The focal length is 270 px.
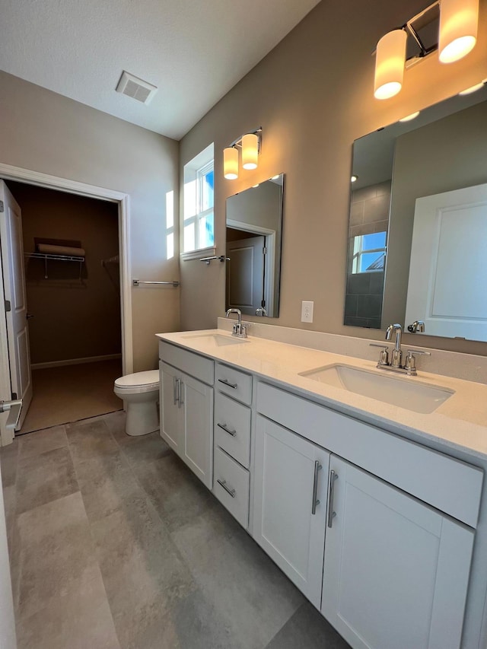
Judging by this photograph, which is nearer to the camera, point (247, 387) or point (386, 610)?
point (386, 610)

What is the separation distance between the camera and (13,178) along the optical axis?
2008 millimetres

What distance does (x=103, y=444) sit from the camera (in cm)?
208

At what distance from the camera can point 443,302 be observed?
3.45ft

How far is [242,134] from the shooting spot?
1.93 meters

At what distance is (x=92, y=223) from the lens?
420 centimetres

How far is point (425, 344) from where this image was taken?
111 centimetres

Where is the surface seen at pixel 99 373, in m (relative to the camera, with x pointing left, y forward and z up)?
(2.02, 3.80, -0.69)

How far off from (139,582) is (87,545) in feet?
1.12

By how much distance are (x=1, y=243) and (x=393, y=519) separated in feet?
9.21

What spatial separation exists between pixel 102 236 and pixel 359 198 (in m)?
4.17

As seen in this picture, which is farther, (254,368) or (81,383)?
(81,383)

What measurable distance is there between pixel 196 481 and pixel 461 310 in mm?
1680

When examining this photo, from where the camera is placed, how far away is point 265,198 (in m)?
1.76

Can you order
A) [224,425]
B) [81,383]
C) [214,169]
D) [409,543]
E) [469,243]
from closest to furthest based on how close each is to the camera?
[409,543] → [469,243] → [224,425] → [214,169] → [81,383]

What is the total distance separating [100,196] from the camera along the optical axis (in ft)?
7.73

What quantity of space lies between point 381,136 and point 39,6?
1916 mm

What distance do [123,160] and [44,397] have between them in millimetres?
2547

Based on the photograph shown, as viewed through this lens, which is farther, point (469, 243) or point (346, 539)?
point (469, 243)

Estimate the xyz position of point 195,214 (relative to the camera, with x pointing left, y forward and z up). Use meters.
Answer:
(0.47, 2.69, 1.09)

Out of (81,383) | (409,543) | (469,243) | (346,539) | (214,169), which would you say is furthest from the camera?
(81,383)

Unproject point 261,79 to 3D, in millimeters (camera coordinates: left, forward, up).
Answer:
(-116, 1760, 1590)

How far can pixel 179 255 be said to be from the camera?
282 cm
